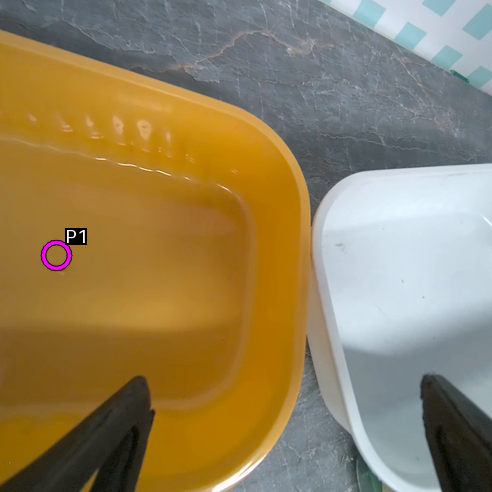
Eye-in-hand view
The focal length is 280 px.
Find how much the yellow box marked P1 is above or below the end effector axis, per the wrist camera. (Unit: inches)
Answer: up 0.4
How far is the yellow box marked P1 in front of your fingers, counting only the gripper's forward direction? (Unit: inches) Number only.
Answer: 2.8
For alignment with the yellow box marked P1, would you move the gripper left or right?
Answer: left
